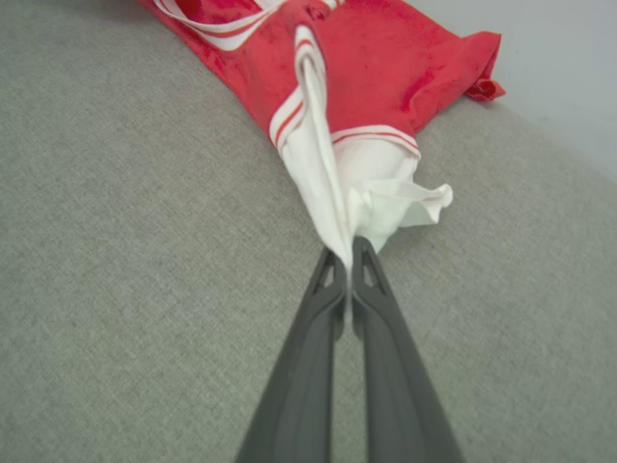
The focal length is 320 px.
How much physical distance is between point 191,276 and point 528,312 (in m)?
0.20

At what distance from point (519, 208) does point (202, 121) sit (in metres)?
0.24

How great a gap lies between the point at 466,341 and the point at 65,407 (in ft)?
0.67

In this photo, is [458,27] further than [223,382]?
Yes

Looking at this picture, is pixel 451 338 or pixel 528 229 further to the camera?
pixel 528 229

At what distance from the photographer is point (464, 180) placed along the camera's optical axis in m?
0.22

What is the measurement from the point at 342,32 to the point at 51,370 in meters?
0.30

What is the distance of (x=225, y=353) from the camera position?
0.16 metres

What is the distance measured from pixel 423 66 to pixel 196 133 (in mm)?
199

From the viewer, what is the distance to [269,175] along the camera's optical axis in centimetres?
20.4

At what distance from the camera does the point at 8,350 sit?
157mm

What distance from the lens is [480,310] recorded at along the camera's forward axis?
0.18 metres

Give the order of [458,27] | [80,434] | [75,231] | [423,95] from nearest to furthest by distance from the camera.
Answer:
[80,434]
[75,231]
[423,95]
[458,27]

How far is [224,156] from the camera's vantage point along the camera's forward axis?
207mm

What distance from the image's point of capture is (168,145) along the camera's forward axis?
8.15 inches

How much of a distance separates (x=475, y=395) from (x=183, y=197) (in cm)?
19.8

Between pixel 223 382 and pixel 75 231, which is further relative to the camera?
pixel 75 231

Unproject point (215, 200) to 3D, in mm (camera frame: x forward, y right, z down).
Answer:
(192, -55, -19)

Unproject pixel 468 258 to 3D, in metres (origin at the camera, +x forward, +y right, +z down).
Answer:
(0.193, 0.103, 0.018)

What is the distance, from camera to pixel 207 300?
168mm

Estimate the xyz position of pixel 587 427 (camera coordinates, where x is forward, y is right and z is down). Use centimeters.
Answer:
(15.5, 15.8, 11.3)

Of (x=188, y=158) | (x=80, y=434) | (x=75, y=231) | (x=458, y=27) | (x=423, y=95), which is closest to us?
(x=80, y=434)

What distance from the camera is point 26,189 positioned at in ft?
0.62
